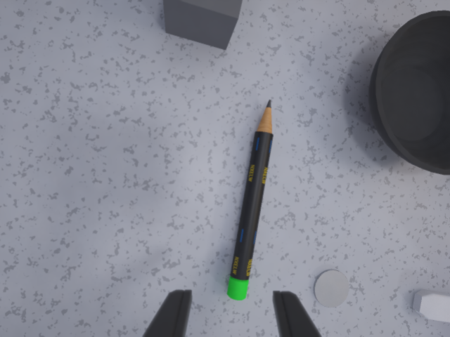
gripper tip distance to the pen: 0.067 m.
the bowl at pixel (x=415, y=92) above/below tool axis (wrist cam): 0.064 m up.
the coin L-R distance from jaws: 0.060 m to the right.
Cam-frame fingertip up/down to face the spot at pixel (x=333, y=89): Up.
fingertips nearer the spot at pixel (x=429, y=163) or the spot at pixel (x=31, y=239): The spot at pixel (x=31, y=239).
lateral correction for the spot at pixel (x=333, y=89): Right.
